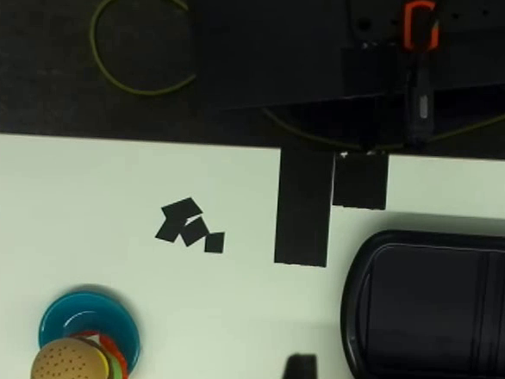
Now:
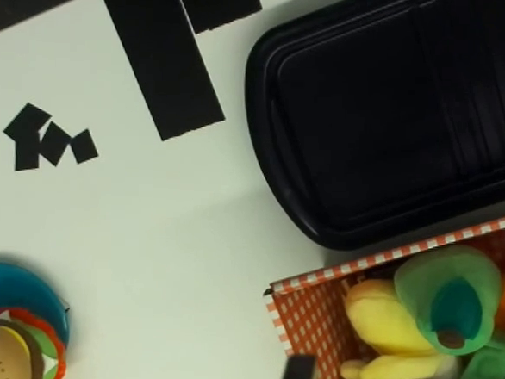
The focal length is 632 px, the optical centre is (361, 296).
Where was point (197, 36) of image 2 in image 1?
[332, 207]
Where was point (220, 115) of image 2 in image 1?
[323, 263]
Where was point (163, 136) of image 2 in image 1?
[276, 260]
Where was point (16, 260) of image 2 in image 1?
[120, 299]
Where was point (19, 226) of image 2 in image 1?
[135, 276]
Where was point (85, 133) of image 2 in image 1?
[221, 234]
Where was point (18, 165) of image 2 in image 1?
[158, 235]
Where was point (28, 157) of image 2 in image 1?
[169, 232]
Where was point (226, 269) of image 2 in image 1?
[276, 368]
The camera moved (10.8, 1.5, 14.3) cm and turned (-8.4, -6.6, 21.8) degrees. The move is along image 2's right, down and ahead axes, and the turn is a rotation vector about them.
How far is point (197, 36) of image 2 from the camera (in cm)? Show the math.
In image 1: (332, 207)
Lens distortion: small
With the camera's turn undone = (332, 207) rotated by (8.4, 6.6, -21.8) degrees = (354, 116)
Shift in x = 354 - 197 = 157 px
Pixels from centre = 354 - 361 = -7 px
Depth = (focal length × move right - pixels from centre × move ahead) / shift = (632 × 10.8 - (-7) × 14.3) / 157 = (6825.6 - (-100.1)) / 157 = 6925.7 / 157 = 44.1 cm
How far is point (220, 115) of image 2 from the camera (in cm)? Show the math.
In image 1: (323, 263)
Lens distortion: small
With the camera's turn undone = (323, 263) rotated by (8.4, 6.6, -21.8) degrees = (367, 174)
Shift in x = 367 - 220 = 147 px
Pixels from centre = 367 - 361 = 6 px
Depth = (focal length × move right - pixels from centre × move ahead) / shift = (632 × 10.8 - 6 × 14.3) / 147 = (6825.6 - 85.8) / 147 = 6739.8 / 147 = 45.8 cm
